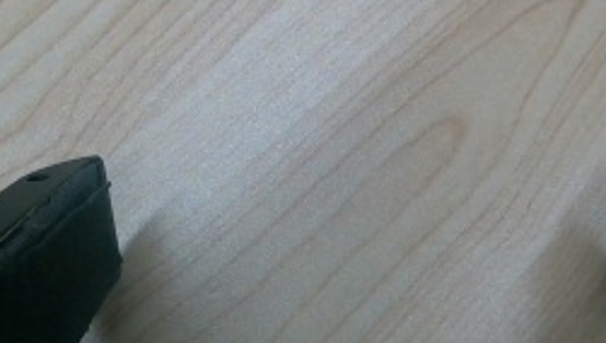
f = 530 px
[request] Tell me the distance from the viewpoint to the surface at 201,293.
a: 9.4 centimeters b: 13.5 centimeters c: 6.6 centimeters d: 19.5 centimeters
[reply] a: 9.4 centimeters
[request] The surface at 474,73 is how far from the surface at 319,92?
a: 3.3 centimeters b: 1.6 centimeters
[reply] a: 3.3 centimeters
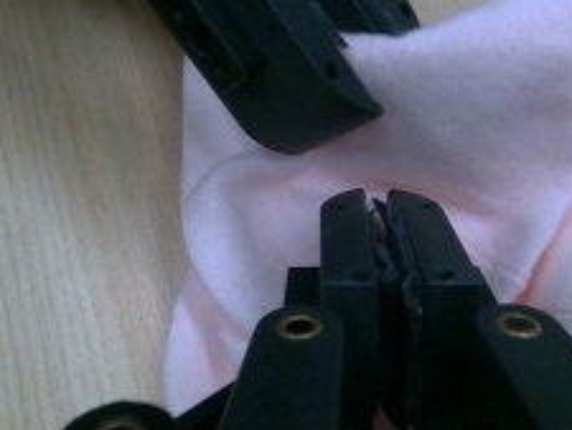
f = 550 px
[request] Tell me the distance from the viewpoint to the surface at 16,232.
a: 18.8 centimeters b: 8.4 centimeters c: 12.5 centimeters
[reply] c: 12.5 centimeters
[request] The surface at 374,298 is how far from the surface at 306,92?
a: 0.8 centimeters b: 7.9 centimeters c: 3.6 centimeters d: 1.7 centimeters
[reply] c: 3.6 centimeters
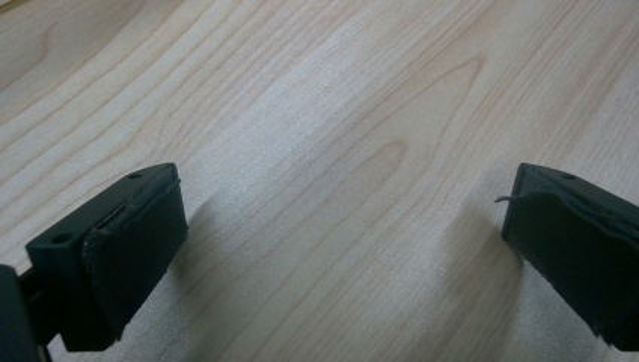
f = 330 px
[request] Tell me the distance from the viewpoint to the surface at 145,163.
a: 10.4 centimeters b: 5.2 centimeters c: 2.6 centimeters
[reply] a: 10.4 centimeters
[request] The surface at 473,171 is how far from the surface at 409,49?
a: 3.7 centimeters b: 5.2 centimeters
[reply] b: 5.2 centimeters
